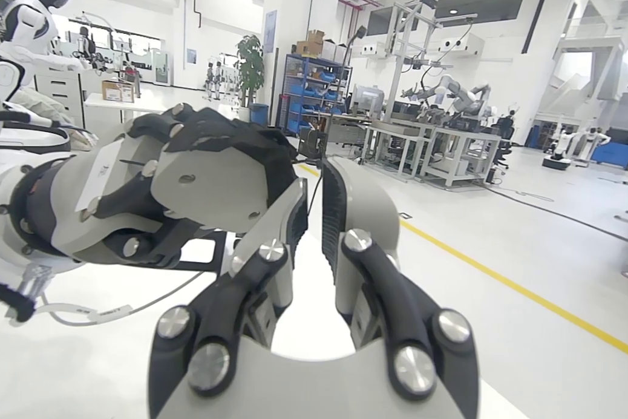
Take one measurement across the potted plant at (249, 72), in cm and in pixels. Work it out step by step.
Real size ≈ 129.3 cm
Opposite edges: (248, 35), (251, 103)
Apparent size = √((251 - 248)² + (103 - 35)²) = 68 px
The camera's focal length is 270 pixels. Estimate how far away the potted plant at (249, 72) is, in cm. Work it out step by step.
Distance = focal length · real size / apparent size = 270 · 129.3 / 68 = 513.4 cm
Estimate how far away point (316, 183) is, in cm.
312.0
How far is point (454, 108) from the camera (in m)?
3.603
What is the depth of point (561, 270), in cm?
204.7
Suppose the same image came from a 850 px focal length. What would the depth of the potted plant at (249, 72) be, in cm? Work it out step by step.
Distance = focal length · real size / apparent size = 850 · 129.3 / 68 = 1616.3 cm
